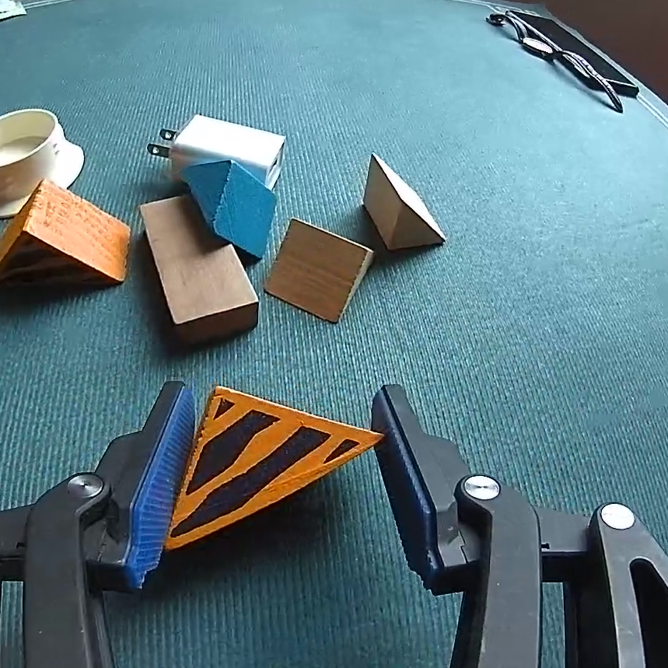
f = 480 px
Grasp planning: width of the brown rectangular block near column 211, row 299?
A) 5.4 centimetres
B) 2.7 centimetres
C) 1.4 centimetres
B
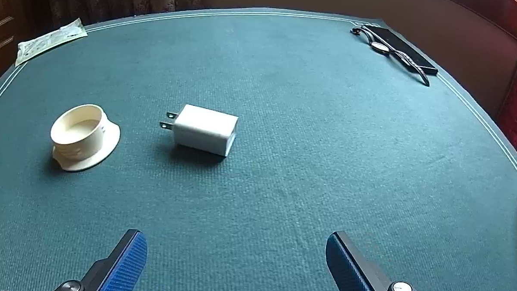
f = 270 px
Grasp planning: width of the white charger cube?
A) 1.8 centimetres
B) 3.1 centimetres
C) 1.0 centimetres
B
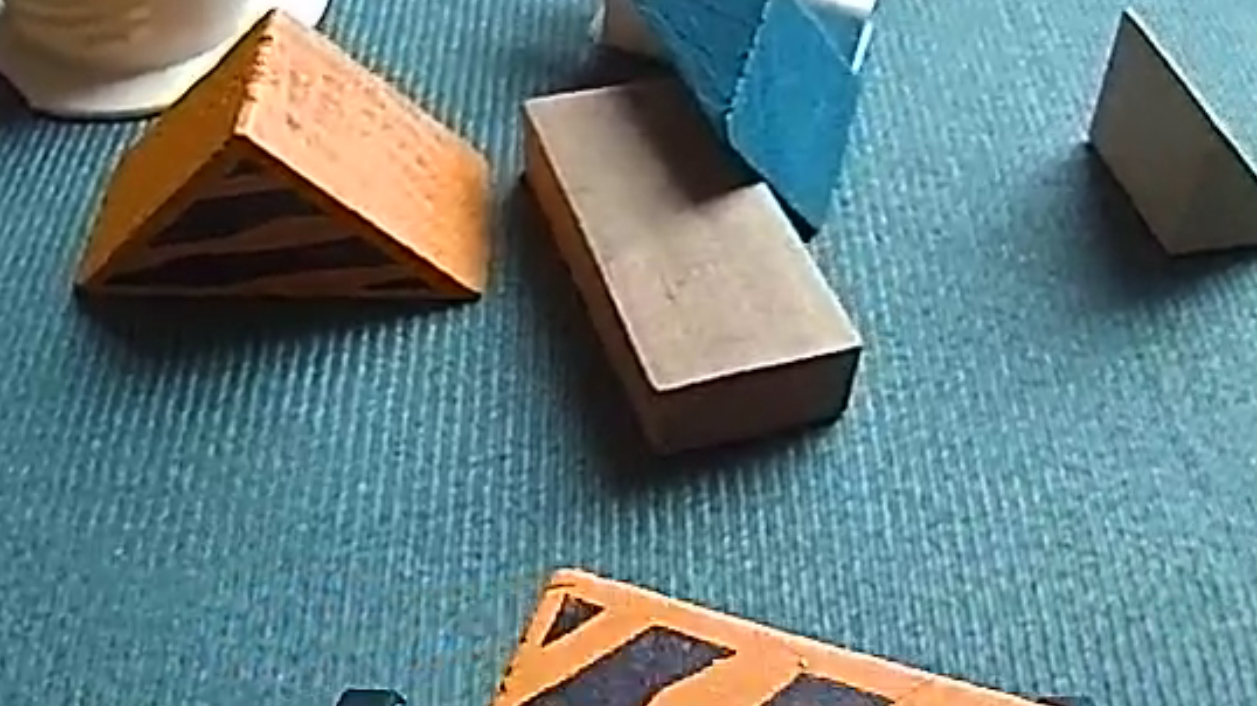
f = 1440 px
Grasp planning: width of the brown block near column 725, row 333?
A) 3.0 centimetres
B) 10.4 centimetres
C) 5.6 centimetres
D) 1.6 centimetres
A
